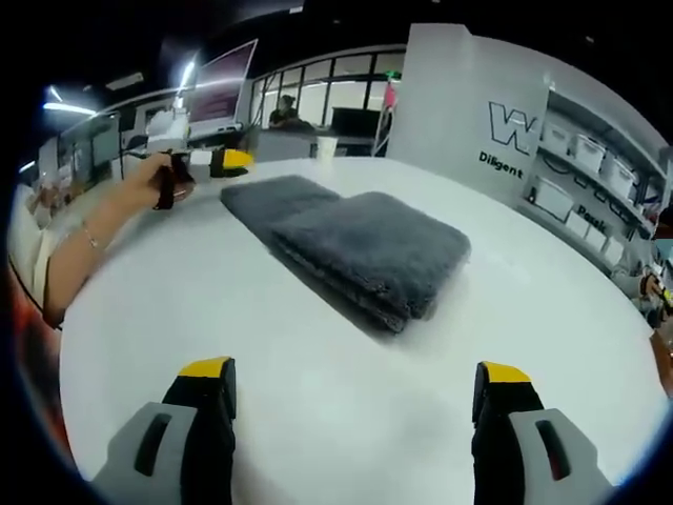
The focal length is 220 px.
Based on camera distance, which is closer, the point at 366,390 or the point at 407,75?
the point at 366,390

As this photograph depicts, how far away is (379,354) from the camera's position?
158 millimetres

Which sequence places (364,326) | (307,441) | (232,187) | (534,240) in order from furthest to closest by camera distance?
(534,240) → (232,187) → (364,326) → (307,441)

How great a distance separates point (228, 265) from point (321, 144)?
2.004 feet

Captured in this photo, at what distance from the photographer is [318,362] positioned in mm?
146

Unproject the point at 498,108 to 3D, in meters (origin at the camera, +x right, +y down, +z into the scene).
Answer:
(1.639, -1.648, 1.540)

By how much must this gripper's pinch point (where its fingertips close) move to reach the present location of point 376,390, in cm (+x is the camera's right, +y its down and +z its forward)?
(0.9, 3.2, 0.5)

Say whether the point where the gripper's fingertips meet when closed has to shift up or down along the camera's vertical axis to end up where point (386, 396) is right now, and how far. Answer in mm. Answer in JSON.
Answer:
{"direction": "down", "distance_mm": 35}

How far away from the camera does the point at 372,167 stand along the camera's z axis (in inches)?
29.26

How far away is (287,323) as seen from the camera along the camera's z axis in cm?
16.9

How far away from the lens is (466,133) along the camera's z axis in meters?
1.921

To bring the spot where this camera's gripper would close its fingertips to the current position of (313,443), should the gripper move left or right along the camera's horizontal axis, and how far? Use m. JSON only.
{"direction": "left", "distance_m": 0.030}

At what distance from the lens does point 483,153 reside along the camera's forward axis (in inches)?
74.75

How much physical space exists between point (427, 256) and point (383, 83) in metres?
3.949

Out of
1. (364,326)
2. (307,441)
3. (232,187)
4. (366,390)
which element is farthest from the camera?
(232,187)

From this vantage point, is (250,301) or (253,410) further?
(250,301)

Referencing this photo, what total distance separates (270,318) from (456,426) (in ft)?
0.544

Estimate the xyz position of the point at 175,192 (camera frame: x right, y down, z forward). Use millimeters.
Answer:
(-277, -113, 268)

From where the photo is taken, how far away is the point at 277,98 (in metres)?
4.549

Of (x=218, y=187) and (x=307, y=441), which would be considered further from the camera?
(x=218, y=187)

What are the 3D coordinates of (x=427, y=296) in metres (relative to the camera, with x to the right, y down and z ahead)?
(0.058, 0.025, 0.152)

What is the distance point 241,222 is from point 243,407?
253 millimetres

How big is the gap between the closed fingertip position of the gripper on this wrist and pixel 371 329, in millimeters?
49

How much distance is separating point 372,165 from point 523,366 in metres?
0.794

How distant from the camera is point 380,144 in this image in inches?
96.47

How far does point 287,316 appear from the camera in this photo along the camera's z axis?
0.176m

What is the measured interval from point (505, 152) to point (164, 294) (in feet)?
8.923
